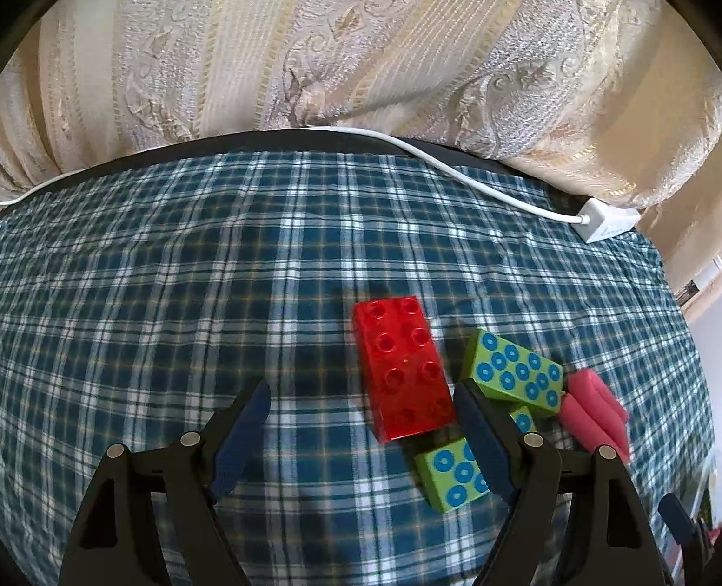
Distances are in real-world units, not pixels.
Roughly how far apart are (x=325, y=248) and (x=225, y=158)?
144 mm

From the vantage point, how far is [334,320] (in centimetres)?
14.3

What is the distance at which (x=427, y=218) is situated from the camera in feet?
0.65

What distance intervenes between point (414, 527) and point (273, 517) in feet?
0.20

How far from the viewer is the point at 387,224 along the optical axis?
18.7 cm

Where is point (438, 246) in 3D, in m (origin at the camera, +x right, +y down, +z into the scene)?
(0.052, -0.031, 0.185)

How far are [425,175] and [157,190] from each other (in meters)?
0.23

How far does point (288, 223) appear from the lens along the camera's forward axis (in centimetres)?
17.7

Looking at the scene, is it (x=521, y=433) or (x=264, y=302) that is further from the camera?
(x=264, y=302)

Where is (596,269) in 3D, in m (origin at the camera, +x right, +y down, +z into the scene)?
(0.233, -0.027, 0.214)

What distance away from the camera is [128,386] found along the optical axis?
103 mm

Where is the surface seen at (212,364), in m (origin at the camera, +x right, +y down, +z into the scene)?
(-0.070, 0.033, 0.120)

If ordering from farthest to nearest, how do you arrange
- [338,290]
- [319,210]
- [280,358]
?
1. [319,210]
2. [338,290]
3. [280,358]

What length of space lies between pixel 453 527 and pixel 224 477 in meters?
0.10

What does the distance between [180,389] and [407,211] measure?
0.18 metres

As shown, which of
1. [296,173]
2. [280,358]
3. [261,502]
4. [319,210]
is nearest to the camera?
[261,502]

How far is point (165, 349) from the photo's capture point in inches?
4.65

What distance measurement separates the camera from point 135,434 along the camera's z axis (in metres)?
0.09

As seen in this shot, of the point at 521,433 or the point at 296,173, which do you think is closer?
the point at 521,433

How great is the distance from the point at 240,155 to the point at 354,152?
102 mm

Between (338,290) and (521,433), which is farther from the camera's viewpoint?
(338,290)

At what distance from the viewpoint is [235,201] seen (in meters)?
0.18

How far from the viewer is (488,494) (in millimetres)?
101
